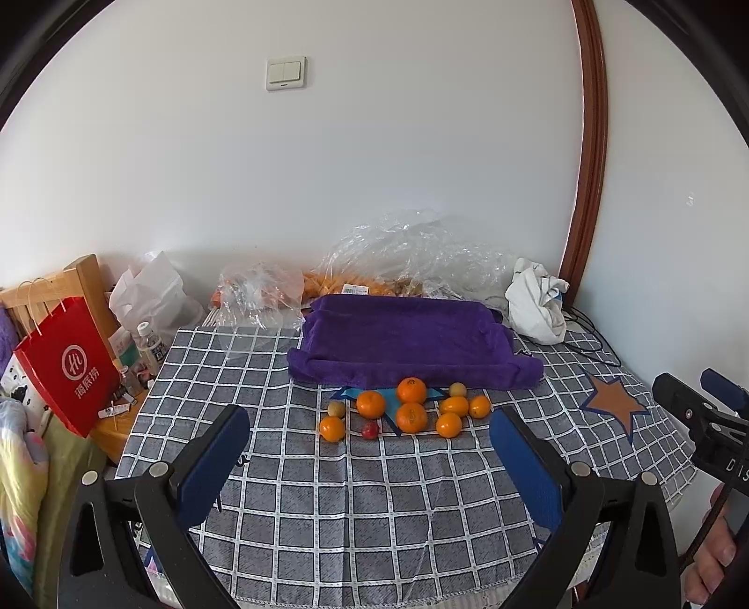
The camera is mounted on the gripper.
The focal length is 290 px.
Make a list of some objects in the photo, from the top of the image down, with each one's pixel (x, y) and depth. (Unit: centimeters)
- clear plastic bag: [410, 253]; 64.9 cm
- white plastic bag: [151, 290]; 50.5 cm
- white cloth: [532, 295]; 54.1 cm
- clear plastic bag: [264, 295]; 53.4 cm
- purple towel: [366, 342]; 50.7 cm
- clear plastic bottle: [154, 352]; 47.0 cm
- orange fruit: [412, 389]; 38.3 cm
- orange fruit: [370, 404]; 36.6 cm
- orange fruit: [459, 405]; 36.9 cm
- orange fruit: [480, 406]; 36.9 cm
- orange fruit: [410, 418]; 34.7 cm
- orange fruit: [449, 424]; 34.4 cm
- orange fruit: [332, 429]; 33.4 cm
- red fruit: [370, 431]; 34.1 cm

